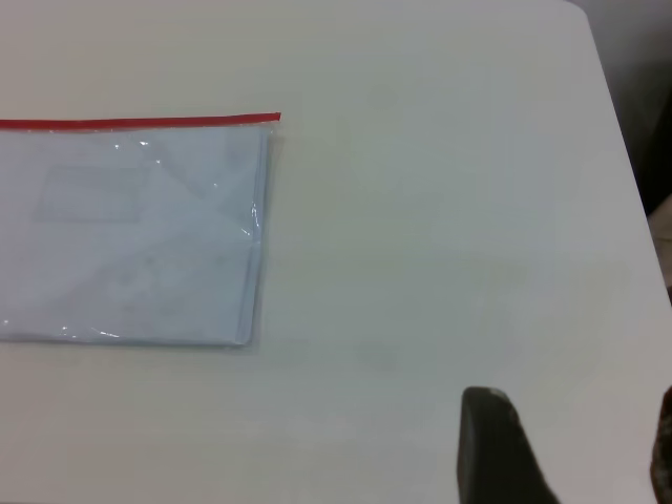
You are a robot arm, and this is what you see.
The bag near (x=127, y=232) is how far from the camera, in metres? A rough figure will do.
0.55 metres
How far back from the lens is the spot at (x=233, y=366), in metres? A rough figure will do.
0.50 metres
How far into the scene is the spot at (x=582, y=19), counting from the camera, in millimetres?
705 millimetres
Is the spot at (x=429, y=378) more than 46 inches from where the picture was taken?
No
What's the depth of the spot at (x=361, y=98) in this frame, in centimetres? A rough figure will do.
64 centimetres
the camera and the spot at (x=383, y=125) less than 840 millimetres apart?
Yes
